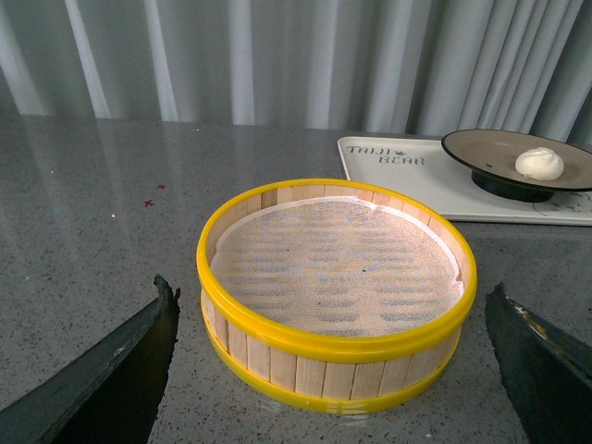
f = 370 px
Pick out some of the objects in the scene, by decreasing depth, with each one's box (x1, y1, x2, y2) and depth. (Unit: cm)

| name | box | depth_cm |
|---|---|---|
| white tray | [338, 137, 592, 226] | 59.5 |
| brown round plate | [441, 130, 592, 202] | 57.8 |
| white bun | [515, 147, 564, 180] | 48.8 |
| yellow bamboo steamer basket | [197, 179, 476, 414] | 30.1 |

